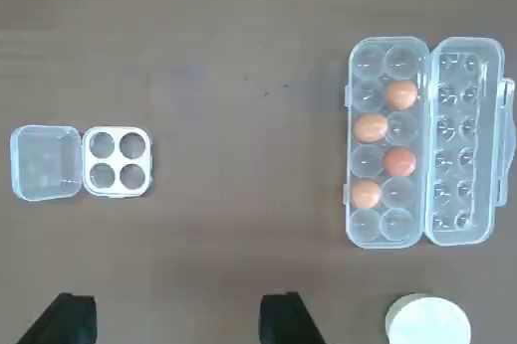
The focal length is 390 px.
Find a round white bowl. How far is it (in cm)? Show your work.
Pixel: (426, 333)
Opposite edges: (386, 333), (470, 333)
Size in pixels = 470 - 386 = 84 px
Actual size: about 12.7 cm
Depth = focal length * actual size / size in pixels = 390 * 12.7 / 84 = 59.0 cm
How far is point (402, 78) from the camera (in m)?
0.557
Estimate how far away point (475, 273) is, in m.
0.600
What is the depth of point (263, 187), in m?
0.602
